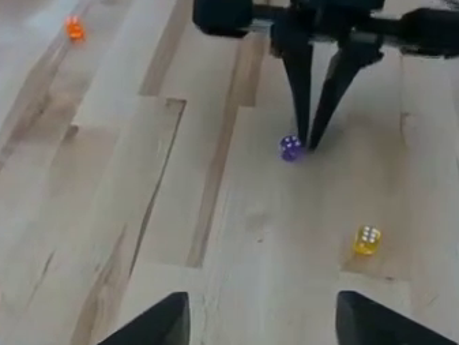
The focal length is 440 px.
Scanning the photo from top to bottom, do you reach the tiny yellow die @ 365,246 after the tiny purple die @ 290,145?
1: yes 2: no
1
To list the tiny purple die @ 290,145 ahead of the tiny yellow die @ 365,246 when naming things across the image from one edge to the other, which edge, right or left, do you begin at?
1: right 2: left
2
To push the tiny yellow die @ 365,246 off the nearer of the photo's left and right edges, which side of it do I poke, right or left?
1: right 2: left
2
